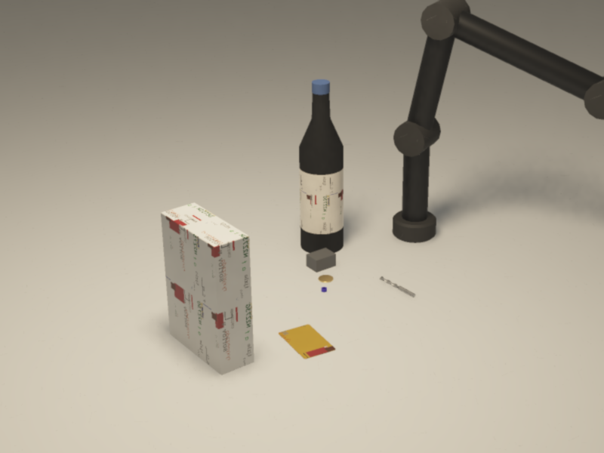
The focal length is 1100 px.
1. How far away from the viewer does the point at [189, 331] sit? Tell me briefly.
1.62 m.
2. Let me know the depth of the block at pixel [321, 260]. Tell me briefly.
I'd estimate 1.85 m.
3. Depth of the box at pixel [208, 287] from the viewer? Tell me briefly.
Its depth is about 1.53 m.
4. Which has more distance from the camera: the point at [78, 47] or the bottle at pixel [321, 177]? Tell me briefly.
The point at [78, 47] is the more distant one.
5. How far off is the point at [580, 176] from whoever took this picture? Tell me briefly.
The point at [580, 176] sits about 2.22 m away.
